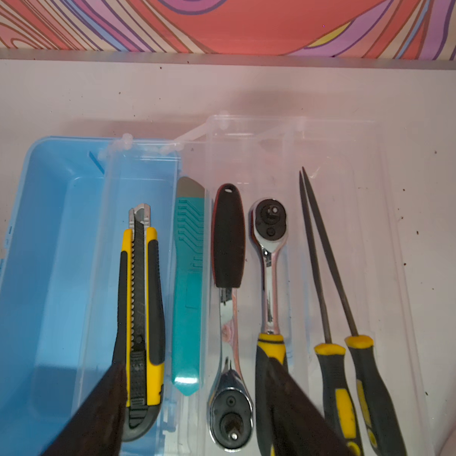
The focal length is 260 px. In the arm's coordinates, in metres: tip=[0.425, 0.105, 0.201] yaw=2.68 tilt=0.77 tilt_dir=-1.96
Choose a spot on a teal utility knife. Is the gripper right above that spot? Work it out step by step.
Teal utility knife: at (187, 295)
Going straight down, the gripper lands at: (196, 342)
Error right in the picture ≈ -0.007 m
Error up in the picture ≈ 0.031 m
Picture right, in the arm's axes = (cos(yaw), sin(yaw)) = (cos(2.68), sin(2.68)) = (-0.895, 0.445)
Picture up, in the arm's axes = (-sin(yaw), cos(yaw)) = (-0.445, -0.895)
Move = error right × picture right + error up × picture up = -0.007 × (-0.895, 0.445) + 0.031 × (-0.445, -0.895) = (-0.008, -0.031) m
New position = tip + move = (0.425, 0.105) + (-0.008, -0.031) = (0.417, 0.074) m
Distance to move = √((-0.008)² + (-0.031)²) = 0.032 m
Lined up (within 0.02 m)? 0.032 ≥ 0.02, so no
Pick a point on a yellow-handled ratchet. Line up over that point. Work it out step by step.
Yellow-handled ratchet: at (269, 252)
Going straight down, the gripper lands at: (196, 342)
Error right in the picture ≈ 0.051 m
Error up in the picture ≈ 0.055 m
Picture right, in the arm's axes = (cos(yaw), sin(yaw)) = (cos(2.68), sin(2.68)) = (-0.895, 0.445)
Picture up, in the arm's axes = (-sin(yaw), cos(yaw)) = (-0.445, -0.895)
Move = error right × picture right + error up × picture up = 0.051 × (-0.895, 0.445) + 0.055 × (-0.445, -0.895) = (-0.070, -0.027) m
New position = tip + move = (0.425, 0.105) + (-0.070, -0.027) = (0.355, 0.078) m
Distance to move = √((-0.070)² + (-0.027)²) = 0.075 m
Lined up before the move (within 0.02 m)? 0.075 ≥ 0.02, so no
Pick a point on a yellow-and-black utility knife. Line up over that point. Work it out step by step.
Yellow-and-black utility knife: at (140, 315)
Going straight down, the gripper lands at: (196, 342)
Error right in the picture ≈ -0.043 m
Error up in the picture ≈ 0.018 m
Picture right, in the arm's axes = (cos(yaw), sin(yaw)) = (cos(2.68), sin(2.68)) = (-0.895, 0.445)
Picture up, in the arm's axes = (-sin(yaw), cos(yaw)) = (-0.445, -0.895)
Move = error right × picture right + error up × picture up = -0.043 × (-0.895, 0.445) + 0.018 × (-0.445, -0.895) = (0.030, -0.035) m
New position = tip + move = (0.425, 0.105) + (0.030, -0.035) = (0.455, 0.070) m
Distance to move = √(0.030² + (-0.035)²) = 0.046 m
Lined up before the move (within 0.02 m)? 0.046 ≥ 0.02, so no
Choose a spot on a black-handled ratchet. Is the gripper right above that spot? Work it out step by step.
Black-handled ratchet: at (228, 244)
Going straight down, the gripper lands at: (196, 342)
Error right in the picture ≈ 0.022 m
Error up in the picture ≈ 0.060 m
Picture right, in the arm's axes = (cos(yaw), sin(yaw)) = (cos(2.68), sin(2.68)) = (-0.895, 0.445)
Picture up, in the arm's axes = (-sin(yaw), cos(yaw)) = (-0.445, -0.895)
Move = error right × picture right + error up × picture up = 0.022 × (-0.895, 0.445) + 0.060 × (-0.445, -0.895) = (-0.046, -0.044) m
New position = tip + move = (0.425, 0.105) + (-0.046, -0.044) = (0.379, 0.061) m
Distance to move = √((-0.046)² + (-0.044)²) = 0.064 m
Lined up (within 0.02 m)? 0.064 ≥ 0.02, so no
